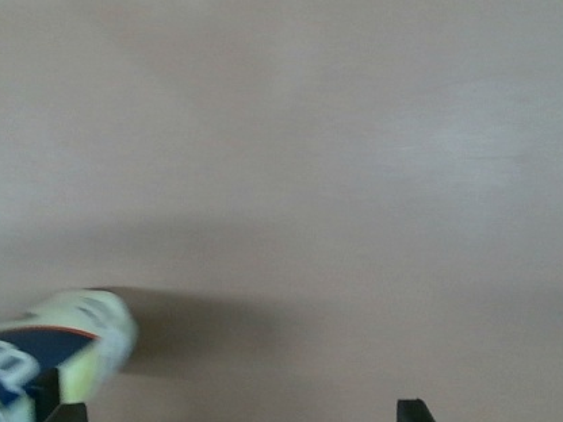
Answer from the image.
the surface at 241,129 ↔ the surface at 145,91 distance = 8.6 centimetres
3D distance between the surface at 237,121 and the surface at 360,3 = 13.6 centimetres
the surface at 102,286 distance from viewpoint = 44.0 centimetres
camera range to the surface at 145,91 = 43.1 centimetres
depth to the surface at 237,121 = 42.8 centimetres
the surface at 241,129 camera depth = 42.8 centimetres
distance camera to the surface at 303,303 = 43.1 centimetres
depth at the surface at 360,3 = 42.1 centimetres
